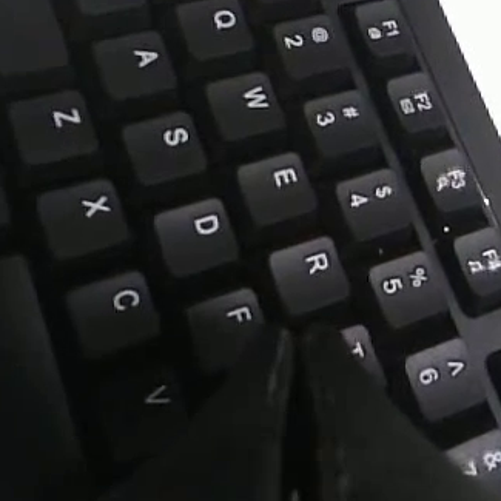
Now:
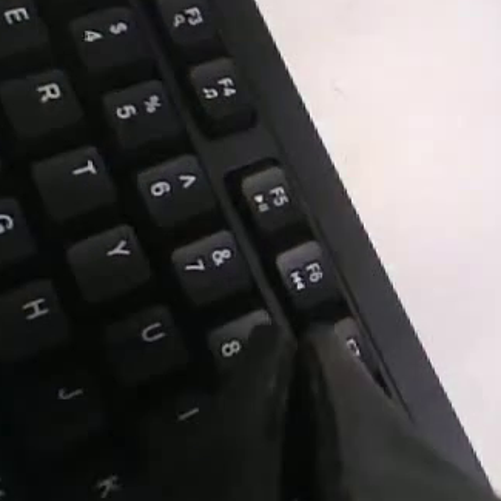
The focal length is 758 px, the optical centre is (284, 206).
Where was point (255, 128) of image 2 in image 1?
out of view
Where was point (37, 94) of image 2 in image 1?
[305, 266]
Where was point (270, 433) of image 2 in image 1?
on the gripper
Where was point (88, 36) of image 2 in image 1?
[354, 202]
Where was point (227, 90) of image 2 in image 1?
[492, 264]
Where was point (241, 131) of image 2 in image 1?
out of view
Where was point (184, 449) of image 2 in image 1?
on the gripper
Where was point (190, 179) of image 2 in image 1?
[458, 366]
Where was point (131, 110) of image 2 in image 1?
[397, 285]
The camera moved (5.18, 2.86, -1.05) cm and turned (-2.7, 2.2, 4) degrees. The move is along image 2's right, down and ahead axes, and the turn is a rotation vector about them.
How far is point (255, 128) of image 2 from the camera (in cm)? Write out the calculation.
Same point in image 1: out of view, so can't triangulate
Estimated depth ≈ 17.8 cm
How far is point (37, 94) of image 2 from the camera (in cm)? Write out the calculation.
Same point in image 1: (305, 266)
Lens distortion: small
Without the rotation = (305, 266) rotated by (2.7, -2.2, -4) degrees = (279, 230)
Shift in x = 279 − 37 = 242 px
Pixels from centre = 279 − 284 = -5 px
Depth = (focal length × move right − pixels from centre × move ahead) ÷ shift = (758 × 5.18 − (-5) × (-1.05)) ÷ 242 = (3926.44 − 5.25) ÷ 242 = 3921.19 ÷ 242 = 16.2 cm
